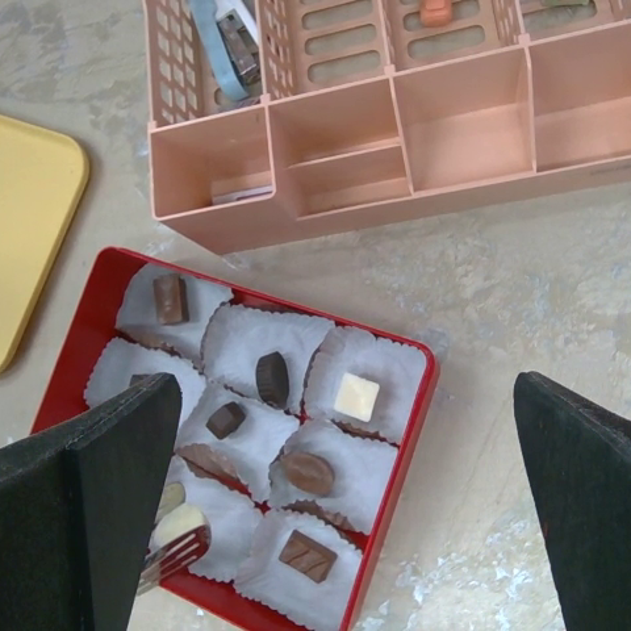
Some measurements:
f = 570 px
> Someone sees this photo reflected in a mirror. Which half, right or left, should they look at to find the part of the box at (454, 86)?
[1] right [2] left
[2] left
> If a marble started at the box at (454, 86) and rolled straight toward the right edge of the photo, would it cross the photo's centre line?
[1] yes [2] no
[2] no
